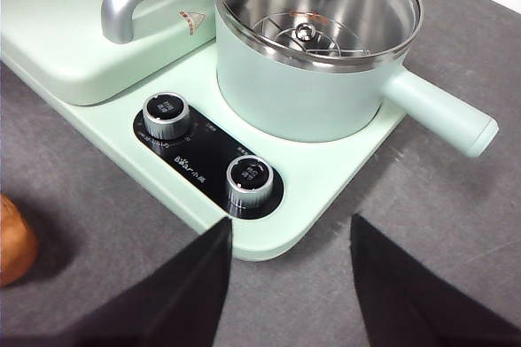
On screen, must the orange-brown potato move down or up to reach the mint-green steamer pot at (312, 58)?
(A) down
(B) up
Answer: (B)
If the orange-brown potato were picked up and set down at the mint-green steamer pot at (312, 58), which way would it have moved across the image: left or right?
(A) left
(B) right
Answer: (B)
